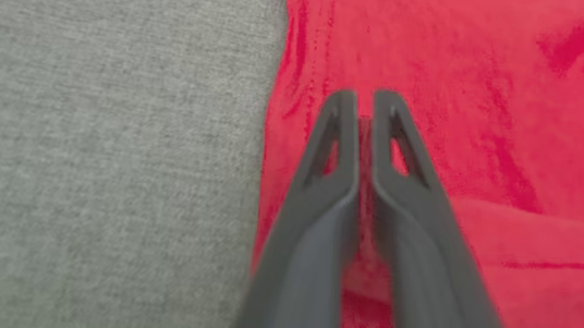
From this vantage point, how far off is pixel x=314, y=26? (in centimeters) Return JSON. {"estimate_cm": 16.4}
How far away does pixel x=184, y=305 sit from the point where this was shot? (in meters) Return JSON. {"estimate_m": 0.130}
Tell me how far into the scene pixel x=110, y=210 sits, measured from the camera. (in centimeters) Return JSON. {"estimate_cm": 13.6}
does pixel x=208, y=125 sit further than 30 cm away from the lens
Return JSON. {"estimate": false}
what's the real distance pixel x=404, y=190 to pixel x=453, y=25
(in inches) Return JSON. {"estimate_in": 4.6}
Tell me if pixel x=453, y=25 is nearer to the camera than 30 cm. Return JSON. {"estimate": true}
